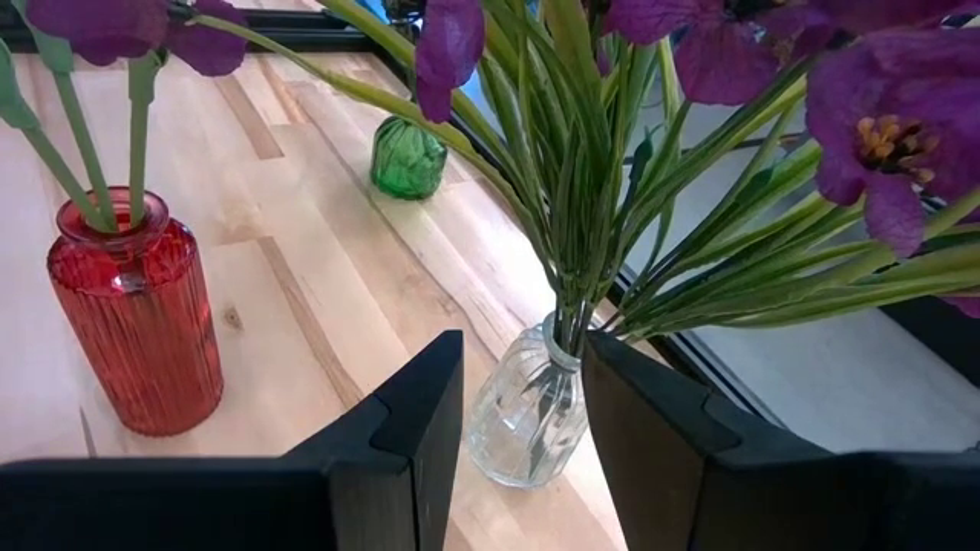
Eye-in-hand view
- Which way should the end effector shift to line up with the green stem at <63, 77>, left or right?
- left
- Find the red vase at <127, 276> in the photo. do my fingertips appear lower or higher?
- lower
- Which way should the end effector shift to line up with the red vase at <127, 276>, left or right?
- left
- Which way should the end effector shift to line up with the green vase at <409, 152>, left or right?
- left
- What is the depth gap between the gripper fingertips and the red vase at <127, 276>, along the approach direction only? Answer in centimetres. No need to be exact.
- 9 centimetres
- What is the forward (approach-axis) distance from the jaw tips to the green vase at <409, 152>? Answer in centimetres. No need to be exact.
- 34 centimetres
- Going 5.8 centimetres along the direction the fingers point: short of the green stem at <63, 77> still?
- yes
